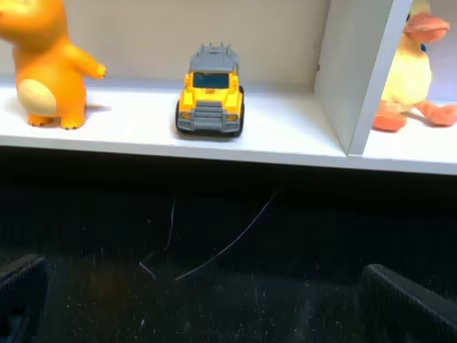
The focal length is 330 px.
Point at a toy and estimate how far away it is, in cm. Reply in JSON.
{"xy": [210, 99], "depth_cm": 28.4}
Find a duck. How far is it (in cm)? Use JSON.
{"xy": [405, 94], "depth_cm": 31.8}
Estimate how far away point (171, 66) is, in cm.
45.5
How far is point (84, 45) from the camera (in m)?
0.46
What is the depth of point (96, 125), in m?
0.34
